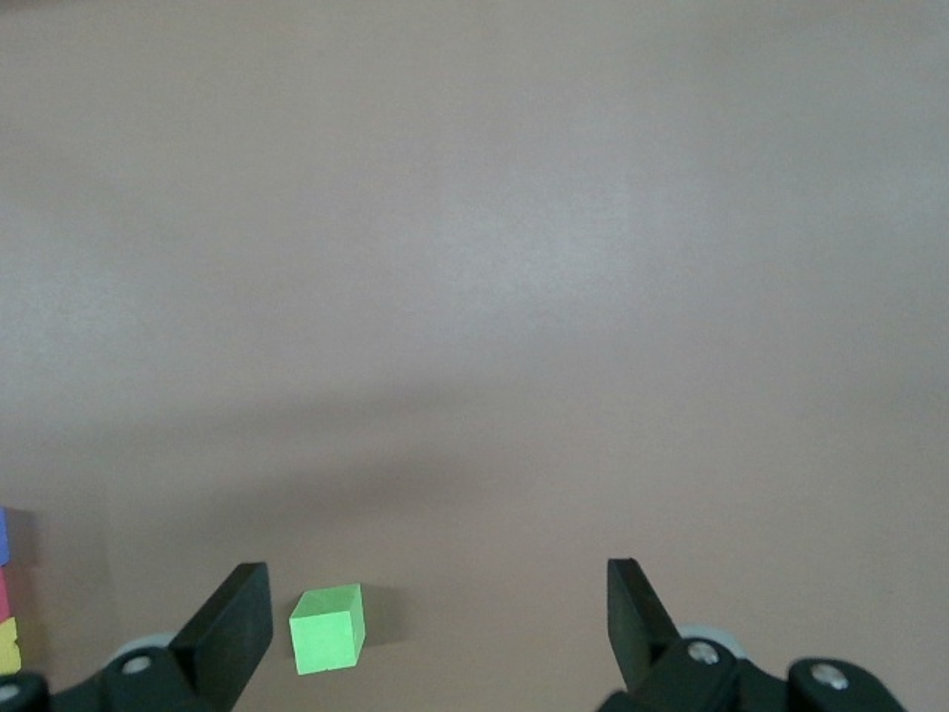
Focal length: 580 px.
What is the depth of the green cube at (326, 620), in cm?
55.9
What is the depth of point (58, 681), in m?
0.621
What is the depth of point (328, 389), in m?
0.606
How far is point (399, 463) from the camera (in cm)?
61.5
